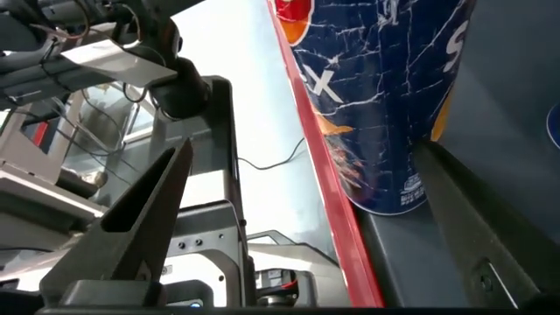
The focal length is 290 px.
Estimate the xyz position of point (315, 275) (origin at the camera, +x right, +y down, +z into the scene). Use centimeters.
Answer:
(11.4, 36.7, 88.4)

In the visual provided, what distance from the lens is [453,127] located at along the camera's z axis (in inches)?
9.25

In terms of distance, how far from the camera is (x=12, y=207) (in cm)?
135.4

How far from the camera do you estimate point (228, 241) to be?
1.307ft

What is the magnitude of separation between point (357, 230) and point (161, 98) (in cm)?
39.2

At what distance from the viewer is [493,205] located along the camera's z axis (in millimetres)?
85

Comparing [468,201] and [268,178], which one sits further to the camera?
[268,178]

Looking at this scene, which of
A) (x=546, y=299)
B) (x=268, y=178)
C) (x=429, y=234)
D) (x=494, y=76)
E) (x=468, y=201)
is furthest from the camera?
(x=268, y=178)

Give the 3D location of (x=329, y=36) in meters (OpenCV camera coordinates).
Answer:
(0.017, -0.041, 0.098)

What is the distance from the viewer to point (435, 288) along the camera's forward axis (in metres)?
0.175

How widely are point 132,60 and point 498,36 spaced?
0.426 m

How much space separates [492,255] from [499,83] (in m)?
0.236

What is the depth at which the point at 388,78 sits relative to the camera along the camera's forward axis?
10.7 cm

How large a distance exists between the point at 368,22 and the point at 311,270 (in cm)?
90.2

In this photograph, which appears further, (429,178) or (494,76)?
(494,76)

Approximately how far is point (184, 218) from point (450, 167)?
0.380 meters

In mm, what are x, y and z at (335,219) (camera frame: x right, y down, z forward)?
(44, 48, 221)

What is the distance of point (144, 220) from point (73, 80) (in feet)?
1.432

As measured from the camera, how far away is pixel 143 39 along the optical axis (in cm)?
35.9

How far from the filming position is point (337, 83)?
0.115 m

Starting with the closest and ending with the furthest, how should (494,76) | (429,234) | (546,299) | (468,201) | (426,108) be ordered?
1. (546,299)
2. (468,201)
3. (426,108)
4. (429,234)
5. (494,76)

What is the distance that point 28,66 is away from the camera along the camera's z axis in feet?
1.285

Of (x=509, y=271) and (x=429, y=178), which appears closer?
(x=509, y=271)
